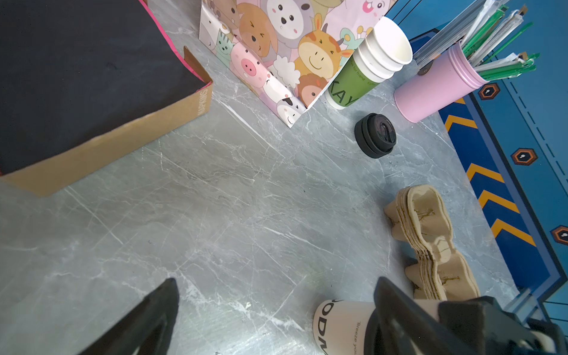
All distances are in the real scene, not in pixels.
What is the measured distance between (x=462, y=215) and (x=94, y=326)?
28.80 inches

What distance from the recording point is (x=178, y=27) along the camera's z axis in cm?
32.6

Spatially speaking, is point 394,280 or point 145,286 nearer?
point 145,286

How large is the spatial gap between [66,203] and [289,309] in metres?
0.279

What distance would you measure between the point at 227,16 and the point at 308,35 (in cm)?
13.1

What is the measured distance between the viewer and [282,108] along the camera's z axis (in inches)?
13.25

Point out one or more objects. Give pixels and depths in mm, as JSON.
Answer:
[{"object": "cup", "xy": [339, 328], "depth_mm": 233}, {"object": "loose black lid", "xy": [375, 134], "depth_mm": 409}, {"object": "cartoon-animal paper bag", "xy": [277, 44], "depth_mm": 262}]

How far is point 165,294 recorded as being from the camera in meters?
0.082

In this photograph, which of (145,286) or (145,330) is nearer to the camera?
(145,330)

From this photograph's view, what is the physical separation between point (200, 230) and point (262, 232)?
82 mm

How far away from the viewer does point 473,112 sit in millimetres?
648

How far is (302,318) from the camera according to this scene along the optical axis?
0.276m

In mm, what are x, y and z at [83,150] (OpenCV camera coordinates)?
(-186, -23, 181)

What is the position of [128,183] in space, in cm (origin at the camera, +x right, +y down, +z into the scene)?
(-18.2, 0.6, 23.0)

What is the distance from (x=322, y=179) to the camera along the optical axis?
36.2 cm

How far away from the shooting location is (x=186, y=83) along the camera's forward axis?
256 millimetres

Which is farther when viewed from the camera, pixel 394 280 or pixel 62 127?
pixel 394 280

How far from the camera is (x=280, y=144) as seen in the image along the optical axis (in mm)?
345
